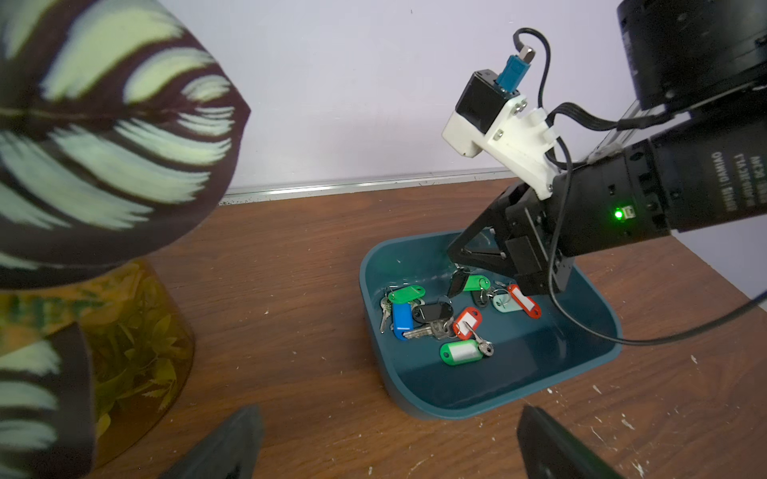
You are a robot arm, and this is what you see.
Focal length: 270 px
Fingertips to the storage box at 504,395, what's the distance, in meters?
0.151 m
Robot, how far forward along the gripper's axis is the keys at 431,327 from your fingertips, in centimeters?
17.1 cm
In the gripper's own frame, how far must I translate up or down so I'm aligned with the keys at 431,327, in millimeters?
111 mm down
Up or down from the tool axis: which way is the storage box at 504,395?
down
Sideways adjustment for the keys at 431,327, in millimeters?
52 mm to the right
